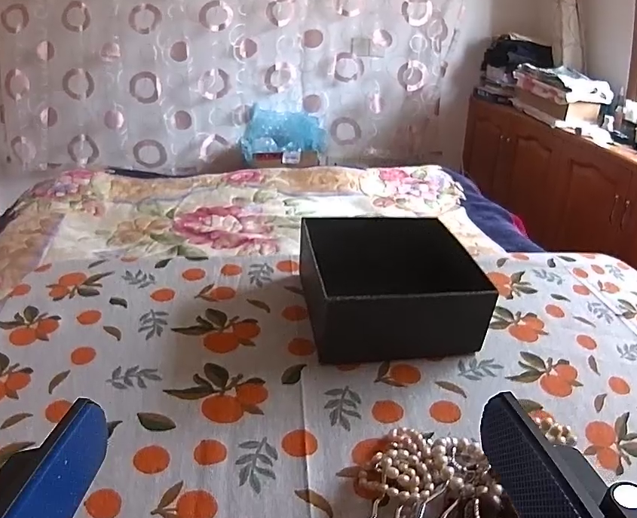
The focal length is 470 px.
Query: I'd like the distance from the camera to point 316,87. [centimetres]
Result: 209.5
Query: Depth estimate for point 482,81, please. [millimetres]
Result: 2172
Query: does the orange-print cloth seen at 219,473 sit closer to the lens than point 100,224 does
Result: yes
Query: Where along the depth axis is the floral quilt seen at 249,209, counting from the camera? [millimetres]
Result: 1296
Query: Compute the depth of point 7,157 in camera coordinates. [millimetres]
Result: 1845
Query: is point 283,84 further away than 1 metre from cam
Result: yes
